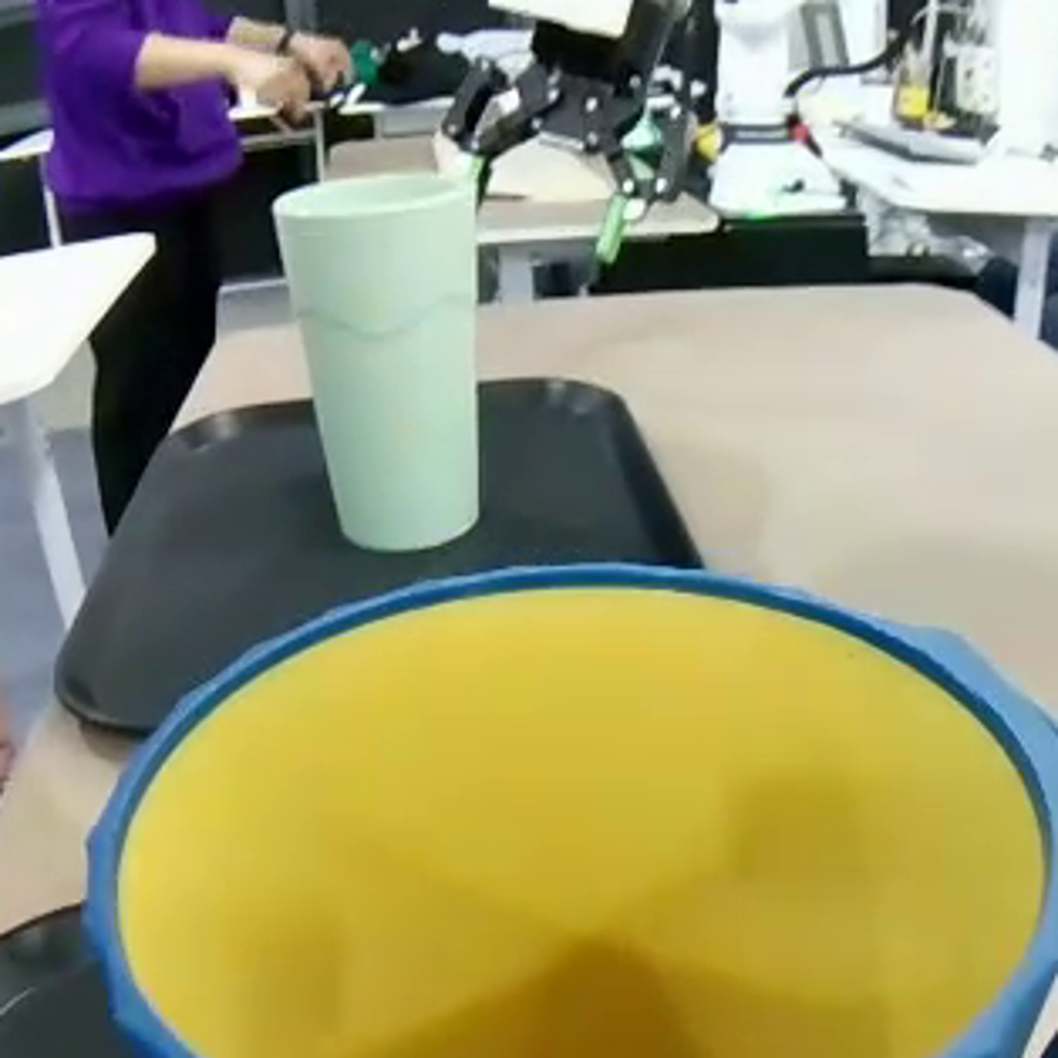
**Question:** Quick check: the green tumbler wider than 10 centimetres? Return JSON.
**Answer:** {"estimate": false}

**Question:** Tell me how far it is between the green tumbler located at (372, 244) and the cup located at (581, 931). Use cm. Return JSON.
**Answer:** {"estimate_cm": 38.5}

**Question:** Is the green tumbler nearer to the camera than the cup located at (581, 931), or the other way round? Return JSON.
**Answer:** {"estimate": "cup"}

